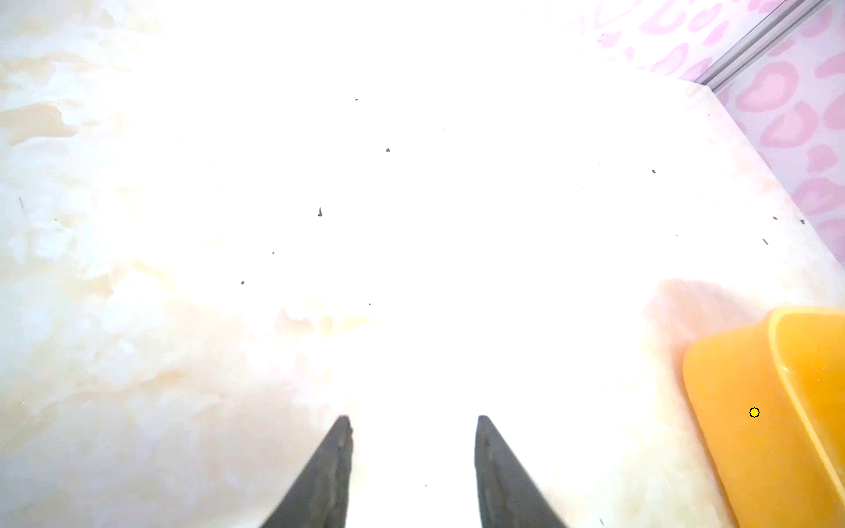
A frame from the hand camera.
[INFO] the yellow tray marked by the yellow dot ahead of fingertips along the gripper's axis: 7 centimeters
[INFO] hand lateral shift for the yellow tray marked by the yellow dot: right by 22 centimeters
